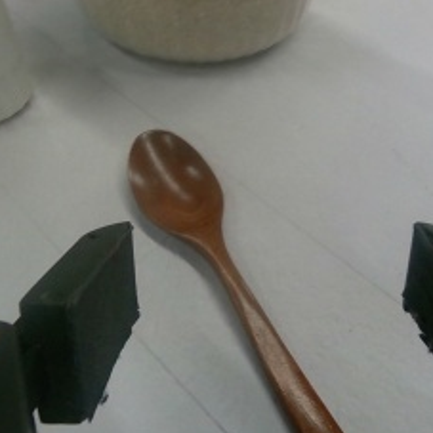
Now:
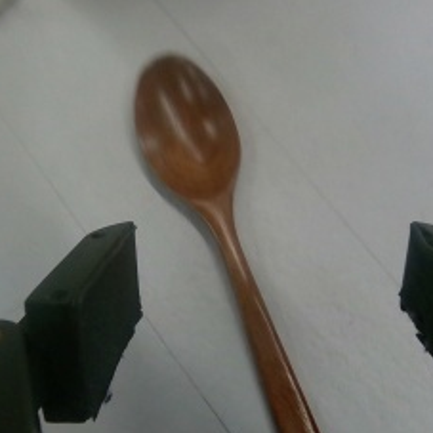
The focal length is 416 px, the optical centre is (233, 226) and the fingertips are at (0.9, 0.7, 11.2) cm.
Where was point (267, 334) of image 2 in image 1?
[273, 345]
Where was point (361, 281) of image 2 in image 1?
[352, 293]
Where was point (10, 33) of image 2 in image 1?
[17, 134]
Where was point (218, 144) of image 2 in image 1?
[203, 187]
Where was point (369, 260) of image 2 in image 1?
[354, 275]
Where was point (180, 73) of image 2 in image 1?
[166, 135]
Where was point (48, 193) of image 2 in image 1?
[46, 248]
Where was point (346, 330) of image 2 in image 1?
[348, 338]
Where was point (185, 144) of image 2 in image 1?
[174, 190]
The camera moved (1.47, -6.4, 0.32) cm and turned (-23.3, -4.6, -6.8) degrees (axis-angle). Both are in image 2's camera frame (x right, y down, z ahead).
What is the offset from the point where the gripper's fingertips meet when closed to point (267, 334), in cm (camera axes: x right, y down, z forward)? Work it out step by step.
Match in image 1: (273, 345)
Lens distortion: small
Without the rotation = (273, 345) rotated by (23.3, 4.6, 6.8) degrees = (301, 179)
Disparity in y = 179 - 334 = -155 px
Pixels from centre = 179 - 226 = -47 px
Depth = (focal length * move down - pixels from centre * move ahead) / disparity = (416 * (-6.4) - (-47) * 0.32) / (-155) = (-2662.4 - (-15.04)) / (-155) = -2647.36 / (-155) = 17.1 cm
Right of the camera = (x - centre x) * depth / focal length = (267 - 233) * 17.1 / 416 = 1.4 cm
Down from the camera = (y - centre y) * depth / focal length = (334 - 226) * 17.1 / 416 = 4.4 cm
Offset = (right, down, depth) - fingertips = (1.4, 4.4, 17.1) - (0.9, 0.7, 11.2) = (0.5, 3.7, 5.9) cm
Between the fingers? no
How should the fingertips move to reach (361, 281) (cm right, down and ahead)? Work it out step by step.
Match in image 1: (352, 293)
Lens distortion: small
Without the rotation = (352, 293) rotated by (23.3, 4.6, 6.8) degrees = (392, 137)
Disparity in y = 137 - 281 = -144 px
Pixels from centre = 137 - 226 = -89 px
Depth = (focal length * move down - pixels from centre * move ahead) / disparity = (416 * (-6.4) - (-89) * 0.32) / (-144) = (-2662.4 - (-28.48)) / (-144) = -2633.92 / (-144) = 18.3 cm
Right of the camera = (x - centre x) * depth / focal length = (361 - 233) * 18.3 / 416 = 5.6 cm
Down from the camera = (y - centre y) * depth / focal length = (281 - 226) * 18.3 / 416 = 2.4 cm
Offset = (right, down, depth) - fingertips = (5.6, 2.4, 18.3) - (0.9, 0.7, 11.2) = (4.7, 1.7, 7.1) cm
Between the fingers? no
